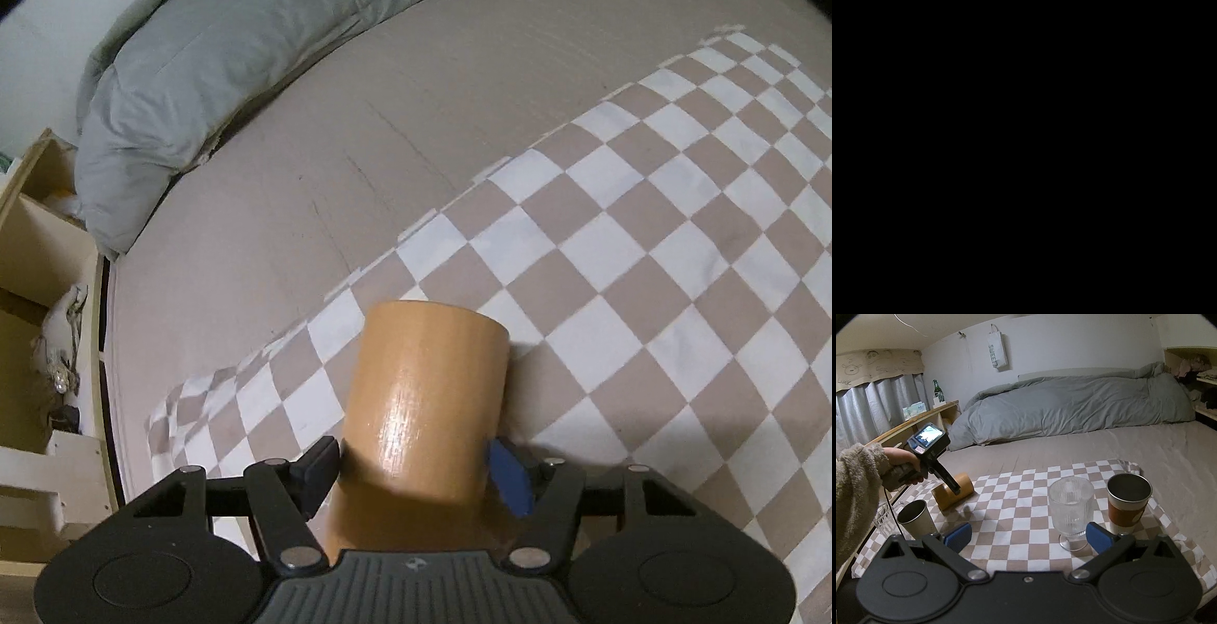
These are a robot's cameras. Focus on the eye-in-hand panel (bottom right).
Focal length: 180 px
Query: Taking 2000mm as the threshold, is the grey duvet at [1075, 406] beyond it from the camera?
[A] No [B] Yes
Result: A
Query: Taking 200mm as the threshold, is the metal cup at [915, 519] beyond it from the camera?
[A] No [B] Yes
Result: B
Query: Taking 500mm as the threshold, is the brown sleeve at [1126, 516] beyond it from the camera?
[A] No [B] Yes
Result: A
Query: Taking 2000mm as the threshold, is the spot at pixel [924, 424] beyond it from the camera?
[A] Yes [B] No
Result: B
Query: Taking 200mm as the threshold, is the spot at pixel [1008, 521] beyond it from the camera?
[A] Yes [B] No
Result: A
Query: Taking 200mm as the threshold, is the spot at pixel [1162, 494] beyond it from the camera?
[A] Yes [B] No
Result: A
